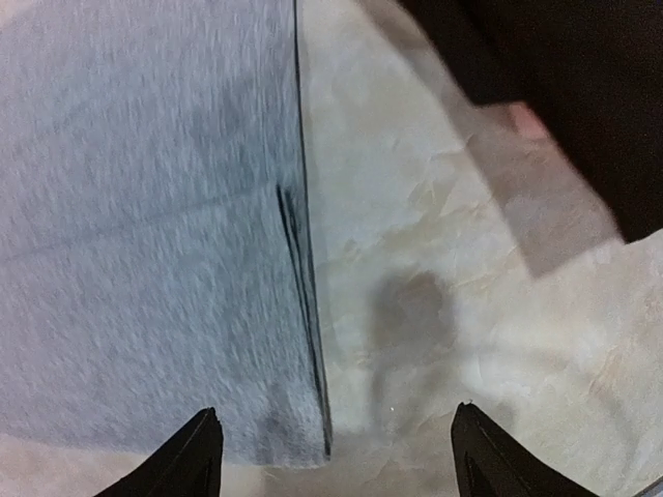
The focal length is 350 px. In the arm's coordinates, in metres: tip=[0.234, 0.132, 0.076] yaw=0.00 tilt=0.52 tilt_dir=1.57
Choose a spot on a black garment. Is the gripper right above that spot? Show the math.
Black garment: at (581, 59)
Going straight down, the gripper lands at: (336, 375)
Error right in the image ≈ 0.061 m
Error up in the image ≈ 0.094 m
Image right, in the arm's axes = (cos(yaw), sin(yaw)) = (cos(0.00), sin(0.00)) = (1.000, 0.000)
Image up, in the arm's axes = (-sin(yaw), cos(yaw)) = (0.000, 1.000)
Move = error right * image right + error up * image up = 0.061 * (1.000, 0.000) + 0.094 * (0.000, 1.000) = (0.061, 0.094) m
New position = tip + move = (0.234, 0.132) + (0.061, 0.094) = (0.295, 0.226) m
Length of the move = sqrt(0.061^2 + 0.094^2) = 0.112 m
Lined up (within 0.02 m)? 0.112 >= 0.02, so no
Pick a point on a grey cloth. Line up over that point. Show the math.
Grey cloth: at (157, 289)
Going straight down, the gripper lands at: (336, 375)
Error right in the image ≈ -0.083 m
Error up in the image ≈ 0.040 m
Image right, in the arm's axes = (cos(yaw), sin(yaw)) = (cos(0.00), sin(0.00)) = (1.000, 0.000)
Image up, in the arm's axes = (-sin(yaw), cos(yaw)) = (0.000, 1.000)
Move = error right * image right + error up * image up = -0.083 * (1.000, 0.000) + 0.040 * (0.000, 1.000) = (-0.083, 0.040) m
New position = tip + move = (0.234, 0.132) + (-0.083, 0.040) = (0.151, 0.172) m
Length of the move = sqrt((-0.083)^2 + 0.040^2) = 0.092 m
Lined up to begin with (within 0.02 m)? 0.092 >= 0.02, so no
